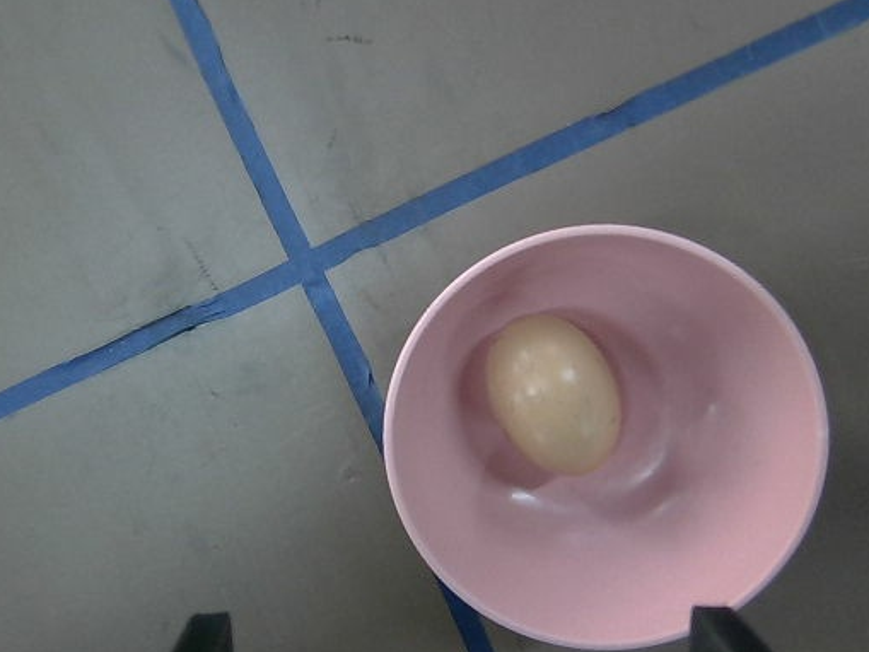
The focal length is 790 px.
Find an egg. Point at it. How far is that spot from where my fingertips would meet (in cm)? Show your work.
Where the fingertips would meet: at (454, 632), depth ≈ 16.0 cm
Egg: at (554, 396), depth ≈ 26.6 cm
Ahead = object depth - fingertip depth = 26.6 - 16.0 = 10.6 cm
Right of the fingertips ≈ 4.1 cm
Down from the fingertips ≈ -4.1 cm
Total distance = sqrt(ahead^2 + right^2 + down^2) = sqrt(10.6^2 + 4.1^2 + (-4.1)^2) = 12.1 cm
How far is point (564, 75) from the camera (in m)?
0.29
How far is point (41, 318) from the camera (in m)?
0.33
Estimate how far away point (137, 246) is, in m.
0.32
